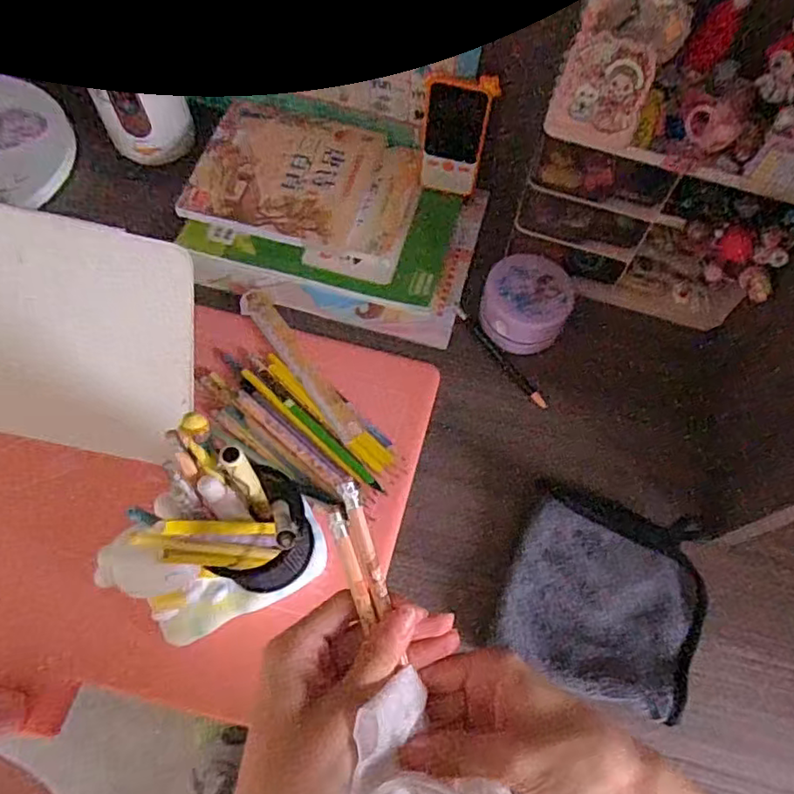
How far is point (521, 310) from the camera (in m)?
0.538
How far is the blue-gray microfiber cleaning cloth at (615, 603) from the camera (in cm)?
47.9
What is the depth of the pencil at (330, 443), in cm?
50.5
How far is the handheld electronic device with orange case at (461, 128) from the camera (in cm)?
59.5
